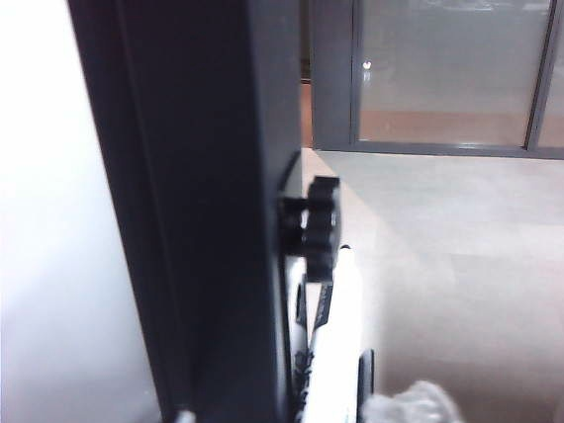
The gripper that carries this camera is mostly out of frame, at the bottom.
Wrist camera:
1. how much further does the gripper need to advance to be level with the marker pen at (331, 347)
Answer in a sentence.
In the gripper's forward direction, the gap from the tips to the marker pen at (331, 347) measures 2.9 cm.
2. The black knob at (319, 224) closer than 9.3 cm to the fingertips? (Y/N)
Y
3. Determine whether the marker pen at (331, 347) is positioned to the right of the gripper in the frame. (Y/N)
Y
